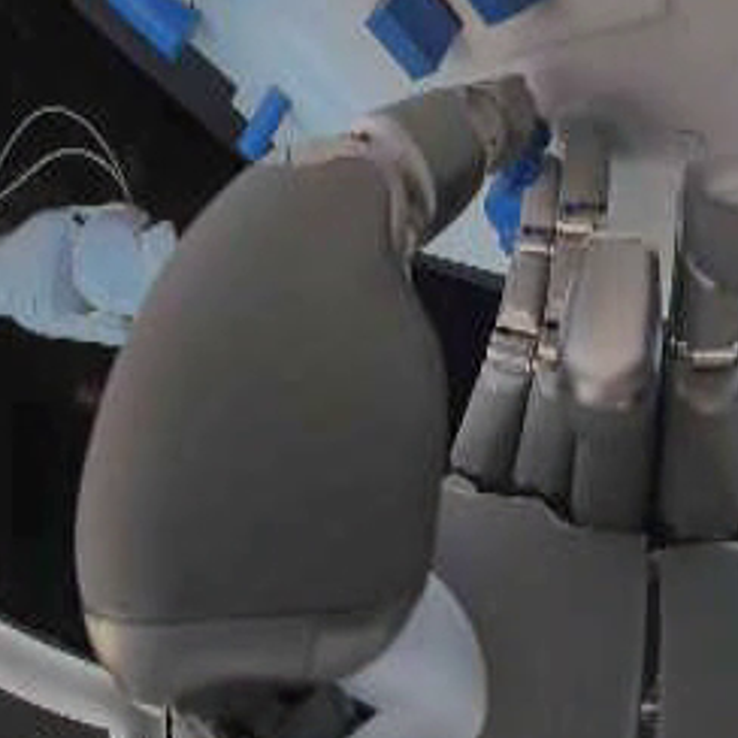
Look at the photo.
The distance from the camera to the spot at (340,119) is 228 millimeters.
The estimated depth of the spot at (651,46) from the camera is 70 millimeters.
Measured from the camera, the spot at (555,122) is 119 millimeters away.
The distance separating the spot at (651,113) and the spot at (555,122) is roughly 37 millimeters.
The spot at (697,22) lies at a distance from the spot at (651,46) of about 14 millimeters.
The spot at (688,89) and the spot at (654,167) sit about 35 millimeters from each other.
